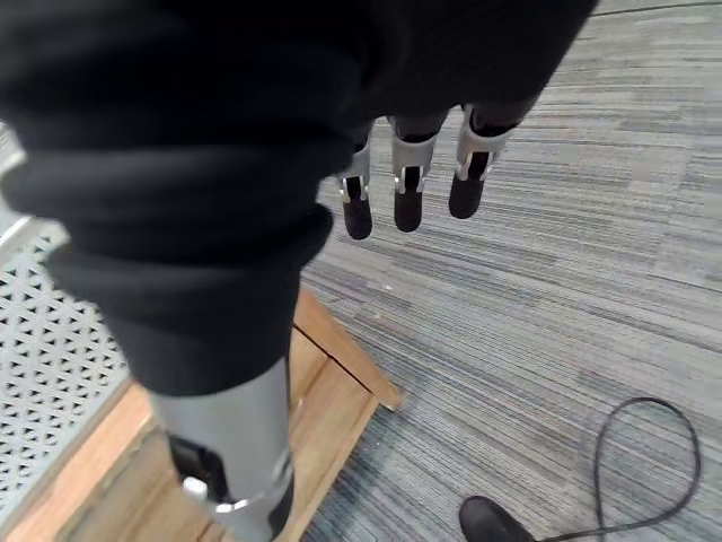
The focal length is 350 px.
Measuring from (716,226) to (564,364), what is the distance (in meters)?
0.39

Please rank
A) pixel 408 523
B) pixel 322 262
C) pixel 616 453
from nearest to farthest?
pixel 616 453
pixel 408 523
pixel 322 262

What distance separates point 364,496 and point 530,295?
51.5cm

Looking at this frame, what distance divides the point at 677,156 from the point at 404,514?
938mm

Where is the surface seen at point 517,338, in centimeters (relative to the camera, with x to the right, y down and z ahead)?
(34.1, 9.8, 70.3)

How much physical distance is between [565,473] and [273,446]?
66.0cm

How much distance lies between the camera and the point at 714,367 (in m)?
0.55

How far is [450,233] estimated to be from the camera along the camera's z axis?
0.93m

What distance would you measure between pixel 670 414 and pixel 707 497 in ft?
0.38

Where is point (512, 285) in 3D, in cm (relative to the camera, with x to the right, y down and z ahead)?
(36.4, -0.7, 77.0)

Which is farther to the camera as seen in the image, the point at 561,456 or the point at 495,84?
the point at 561,456

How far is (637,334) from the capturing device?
62.0cm

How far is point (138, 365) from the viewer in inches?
2.47

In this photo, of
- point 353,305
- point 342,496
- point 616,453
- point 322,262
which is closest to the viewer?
point 616,453

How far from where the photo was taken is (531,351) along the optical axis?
26.68 inches

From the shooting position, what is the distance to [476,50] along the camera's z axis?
0.06m

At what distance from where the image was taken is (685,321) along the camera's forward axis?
1.971ft

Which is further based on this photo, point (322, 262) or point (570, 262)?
point (322, 262)

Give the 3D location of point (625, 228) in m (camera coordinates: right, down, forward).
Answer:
(0.579, -0.122, 0.734)

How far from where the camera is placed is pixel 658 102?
2.899 ft

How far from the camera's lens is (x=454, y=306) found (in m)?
0.80

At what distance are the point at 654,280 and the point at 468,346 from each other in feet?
1.15

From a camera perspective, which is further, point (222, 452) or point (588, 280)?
point (588, 280)
